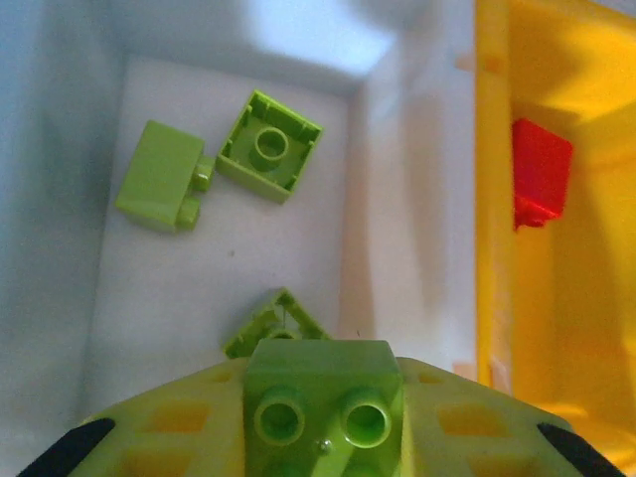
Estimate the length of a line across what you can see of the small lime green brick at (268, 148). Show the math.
Actual size: about 3.6 cm
Endpoints: (247, 187), (291, 109)
Apparent size = sqrt((291 - 247)^2 + (187 - 109)^2) = 90 px
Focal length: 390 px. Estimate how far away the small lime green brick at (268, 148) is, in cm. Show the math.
Depth = focal length * actual size / apparent size = 390 * 3.6 / 90 = 15.6 cm
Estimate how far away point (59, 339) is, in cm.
11.6
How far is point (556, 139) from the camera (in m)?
0.178
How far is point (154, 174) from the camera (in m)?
0.127
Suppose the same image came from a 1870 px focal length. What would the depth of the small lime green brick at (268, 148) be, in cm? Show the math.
Depth = focal length * actual size / apparent size = 1870 * 3.6 / 90 = 74.8 cm
